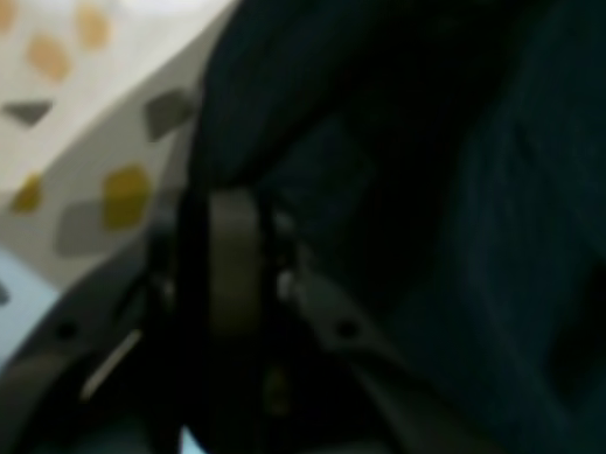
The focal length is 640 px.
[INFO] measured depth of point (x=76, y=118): 12.8 centimetres.
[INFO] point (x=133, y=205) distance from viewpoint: 13.5 centimetres.
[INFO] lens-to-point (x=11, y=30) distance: 12.0 centimetres.
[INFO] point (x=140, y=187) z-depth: 13.5 centimetres.
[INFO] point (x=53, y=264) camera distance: 12.9 centimetres.
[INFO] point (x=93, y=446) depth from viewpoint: 7.9 centimetres.
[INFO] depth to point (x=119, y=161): 13.3 centimetres.
